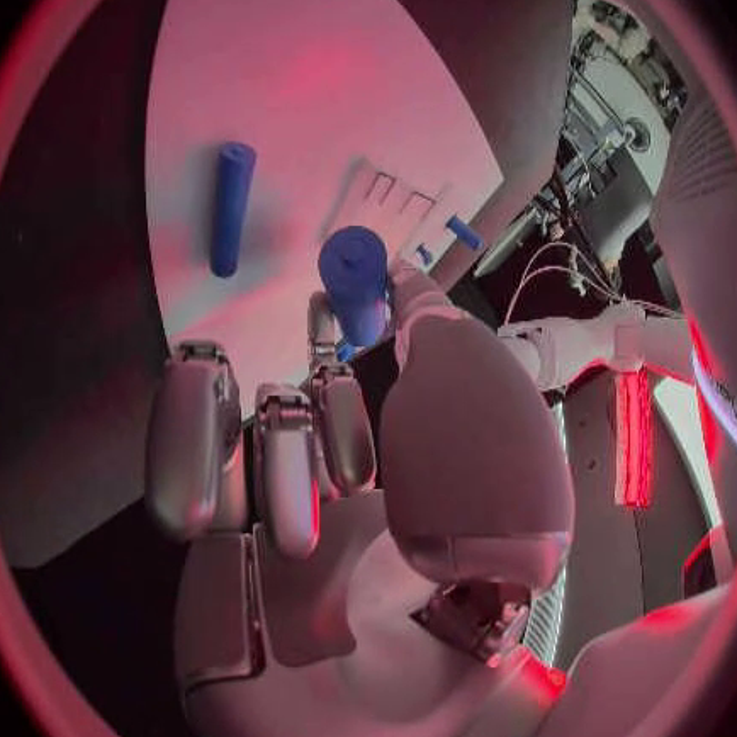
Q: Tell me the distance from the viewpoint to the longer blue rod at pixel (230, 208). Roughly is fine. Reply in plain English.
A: Relative to the camera, the longer blue rod at pixel (230, 208) sits at a depth of 7 cm.
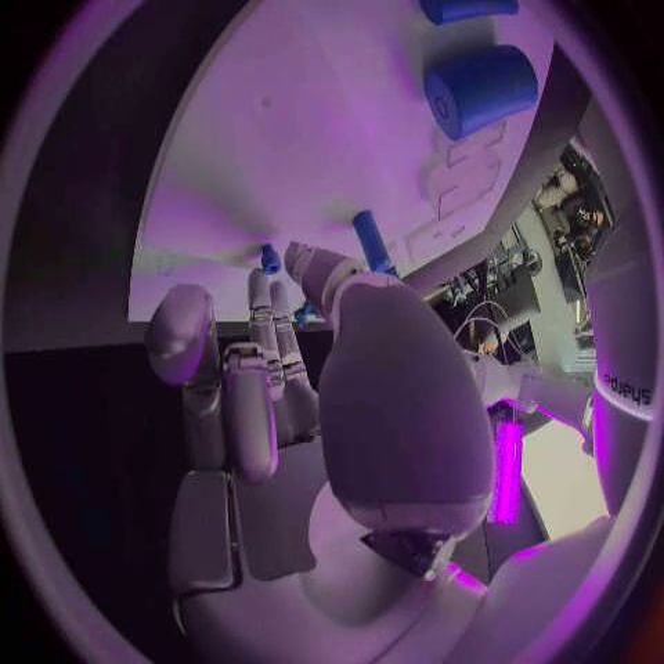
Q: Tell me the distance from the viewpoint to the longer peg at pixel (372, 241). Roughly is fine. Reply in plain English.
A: Relative to the camera, the longer peg at pixel (372, 241) sits at a depth of 12 cm.
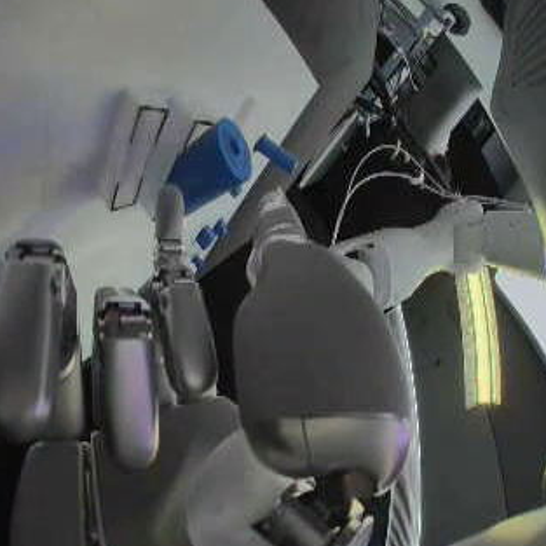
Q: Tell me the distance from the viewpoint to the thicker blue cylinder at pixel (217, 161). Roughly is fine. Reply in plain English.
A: Relative to the camera, the thicker blue cylinder at pixel (217, 161) sits at a depth of 11 cm.
